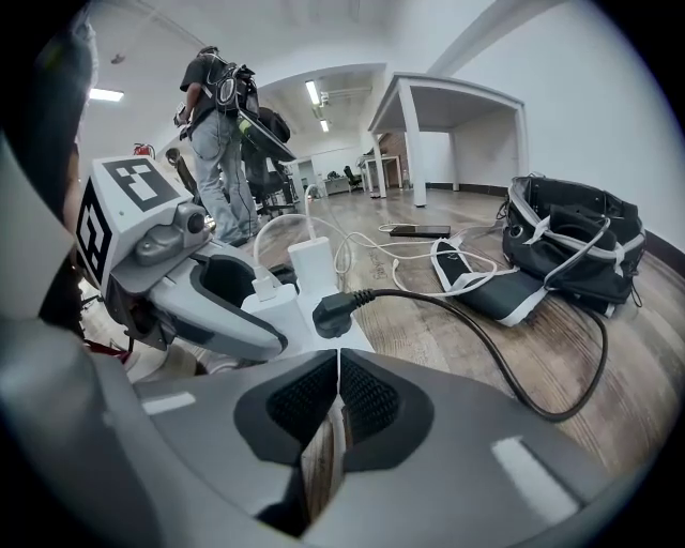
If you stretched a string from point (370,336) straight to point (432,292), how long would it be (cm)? Approximately 11.1 centimetres.
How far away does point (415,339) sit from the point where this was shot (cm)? Approximately 14.8 centimetres.
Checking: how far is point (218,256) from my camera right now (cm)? Approximately 12.5 centimetres.
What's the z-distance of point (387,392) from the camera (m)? Approximately 0.059 metres.
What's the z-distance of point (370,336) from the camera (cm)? Approximately 16.5 centimetres.
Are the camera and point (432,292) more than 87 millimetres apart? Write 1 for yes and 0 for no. 1
